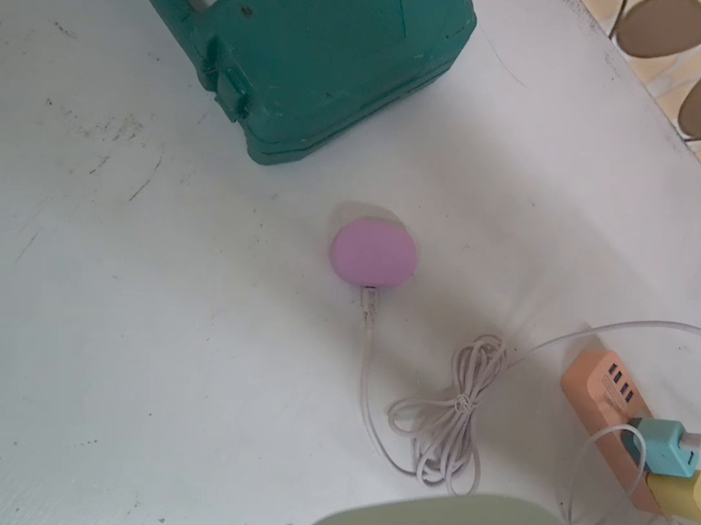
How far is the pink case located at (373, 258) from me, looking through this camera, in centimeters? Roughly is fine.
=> ~30 centimeters
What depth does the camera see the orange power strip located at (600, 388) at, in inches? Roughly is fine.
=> ~13 inches
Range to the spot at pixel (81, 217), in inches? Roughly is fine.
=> ~11 inches
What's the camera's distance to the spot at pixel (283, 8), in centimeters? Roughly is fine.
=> ~28 centimeters
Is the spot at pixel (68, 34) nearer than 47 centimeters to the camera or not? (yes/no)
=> yes
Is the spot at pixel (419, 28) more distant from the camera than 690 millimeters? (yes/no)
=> no
